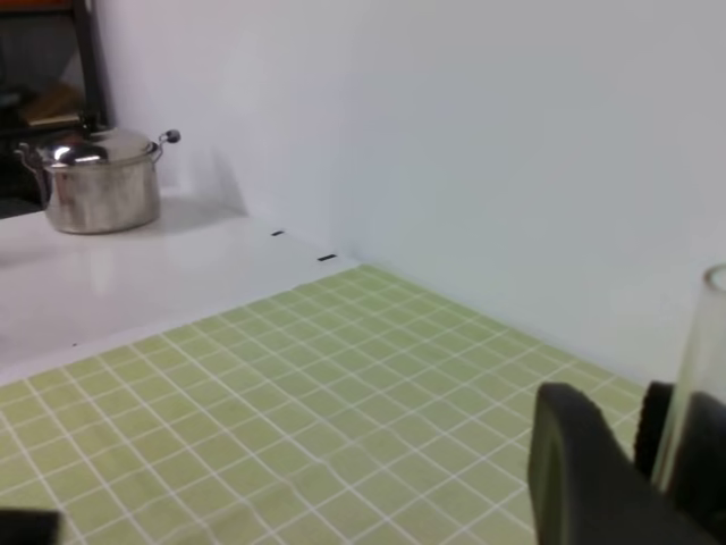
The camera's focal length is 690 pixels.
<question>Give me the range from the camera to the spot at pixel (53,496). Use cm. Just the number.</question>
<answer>57.5</answer>
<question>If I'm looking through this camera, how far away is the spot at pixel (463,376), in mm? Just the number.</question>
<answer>753</answer>
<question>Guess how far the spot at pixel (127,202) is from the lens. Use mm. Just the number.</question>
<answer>1225</answer>
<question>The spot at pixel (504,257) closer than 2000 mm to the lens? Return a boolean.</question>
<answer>true</answer>
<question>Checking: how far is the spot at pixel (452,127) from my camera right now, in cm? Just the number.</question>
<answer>85.3</answer>
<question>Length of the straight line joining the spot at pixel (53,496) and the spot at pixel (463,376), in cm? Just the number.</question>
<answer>41.6</answer>
